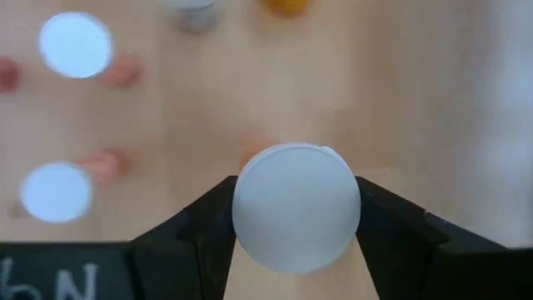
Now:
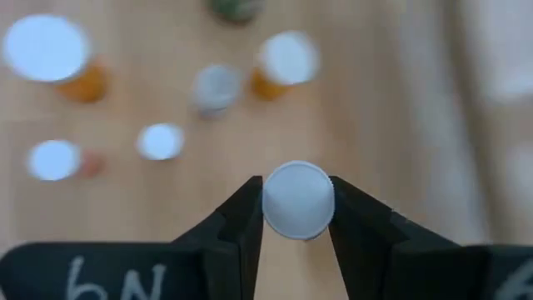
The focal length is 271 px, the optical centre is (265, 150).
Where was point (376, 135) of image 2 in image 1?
[425, 89]
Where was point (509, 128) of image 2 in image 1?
out of view
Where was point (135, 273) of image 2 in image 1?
on the gripper
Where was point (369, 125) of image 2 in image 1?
[418, 73]
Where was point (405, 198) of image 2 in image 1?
[443, 178]
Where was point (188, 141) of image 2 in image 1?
[156, 59]
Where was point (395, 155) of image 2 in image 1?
[443, 120]
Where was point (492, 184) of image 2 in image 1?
out of view
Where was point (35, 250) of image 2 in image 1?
on the gripper
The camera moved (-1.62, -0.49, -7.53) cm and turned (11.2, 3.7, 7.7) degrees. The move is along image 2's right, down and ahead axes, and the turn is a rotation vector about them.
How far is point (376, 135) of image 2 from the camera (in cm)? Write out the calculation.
Match in image 1: (425, 89)
Lens distortion: small
With the camera's turn undone = (425, 89) rotated by (-11.2, -3.7, -7.7) degrees = (392, 126)
Shift in x = 392 - 376 = 16 px
Pixels from centre = 392 - 265 = 127 px
Depth = (focal length * move right - pixels from centre * move ahead) / shift = (271 * (-1.62) - 127 * (-7.53)) / 16 = (-439.02 - (-956.31)) / 16 = 517.29 / 16 = 32.3 cm
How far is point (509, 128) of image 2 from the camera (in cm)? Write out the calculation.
Match in image 1: out of view, so can't triangulate
Depth ≈ 39.7 cm
